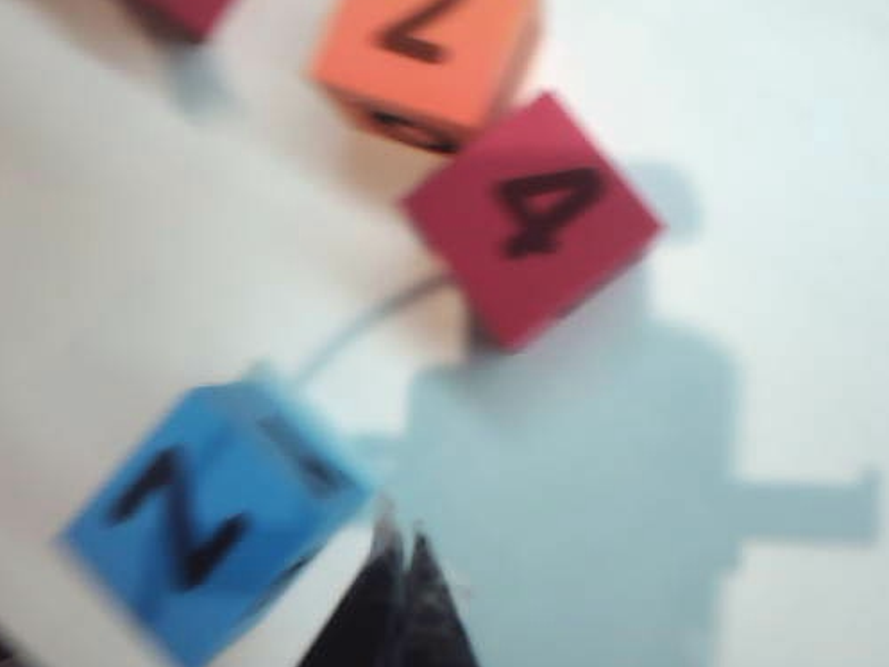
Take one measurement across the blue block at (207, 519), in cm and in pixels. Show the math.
Real size: about 7.2 cm
Edge pixels: (119, 600), (313, 423)
Apparent size = sqrt((313 - 119)^2 + (600 - 423)^2) = 263 px
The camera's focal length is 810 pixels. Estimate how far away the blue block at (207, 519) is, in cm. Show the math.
Distance = focal length * real size / apparent size = 810 * 7.2 / 263 = 22.2 cm
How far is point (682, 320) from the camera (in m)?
0.248
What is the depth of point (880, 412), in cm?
23.7
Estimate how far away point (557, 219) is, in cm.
20.8
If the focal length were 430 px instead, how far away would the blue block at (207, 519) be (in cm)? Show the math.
Distance = focal length * real size / apparent size = 430 * 7.2 / 263 = 11.8 cm
